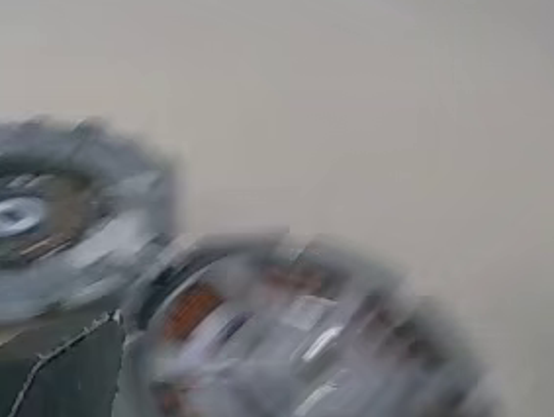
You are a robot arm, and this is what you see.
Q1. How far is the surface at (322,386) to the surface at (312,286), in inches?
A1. Approximately 1.4 in.

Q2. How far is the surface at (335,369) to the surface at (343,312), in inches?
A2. Approximately 0.8 in.

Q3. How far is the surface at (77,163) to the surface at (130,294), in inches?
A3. Approximately 2.2 in.

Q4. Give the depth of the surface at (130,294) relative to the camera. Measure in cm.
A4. Roughly 19.9 cm from the viewpoint.

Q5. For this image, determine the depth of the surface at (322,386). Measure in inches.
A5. The camera is 7.6 in from the surface at (322,386).

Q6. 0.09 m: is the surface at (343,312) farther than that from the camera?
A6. Yes.

